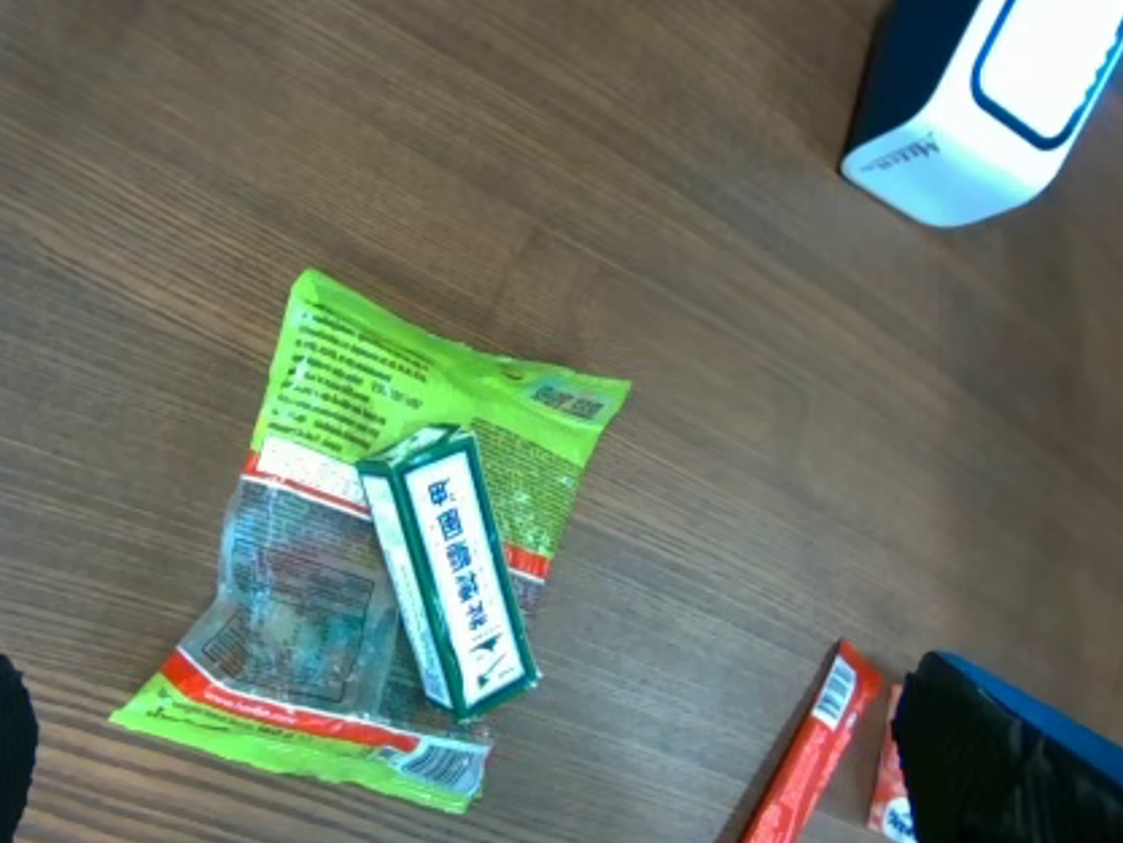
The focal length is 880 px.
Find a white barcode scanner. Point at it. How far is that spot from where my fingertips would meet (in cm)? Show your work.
Where the fingertips would meet: pixel (461, 702), depth ≈ 9.5 cm
White barcode scanner: pixel (1011, 22), depth ≈ 37.1 cm
Forward = object depth - fingertip depth = 37.1 - 9.5 = 27.6 cm
Right of the fingertips ≈ 23.3 cm
Down from the fingertips ≈ -19.3 cm
Total distance = √(forward² + right² + down²) = √(27.6² + 23.3² + (-19.3)²) = 41.0 cm
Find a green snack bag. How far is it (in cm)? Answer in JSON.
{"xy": [286, 688], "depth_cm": 27.8}
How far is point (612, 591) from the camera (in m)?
0.372
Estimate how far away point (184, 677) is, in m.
0.277
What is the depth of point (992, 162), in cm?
39.3
